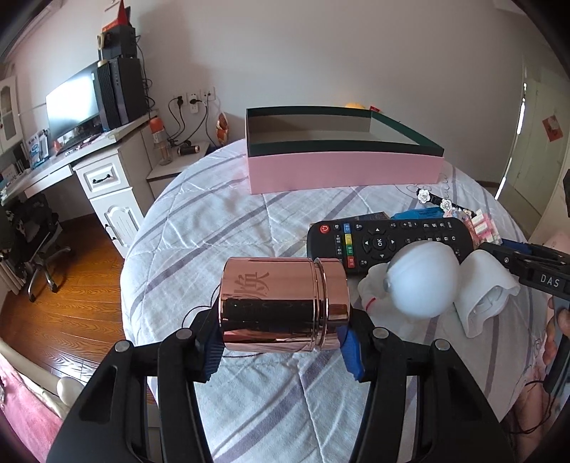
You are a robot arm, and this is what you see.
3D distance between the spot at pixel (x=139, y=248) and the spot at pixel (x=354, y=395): 21.4 centimeters
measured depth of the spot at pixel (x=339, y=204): 22.7 centimeters
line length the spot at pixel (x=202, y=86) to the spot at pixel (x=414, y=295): 138.9 centimeters
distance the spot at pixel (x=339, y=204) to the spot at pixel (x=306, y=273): 15.9 centimeters
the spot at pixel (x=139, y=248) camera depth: 18.2 centimeters
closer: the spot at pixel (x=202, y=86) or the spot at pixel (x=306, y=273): the spot at pixel (x=306, y=273)
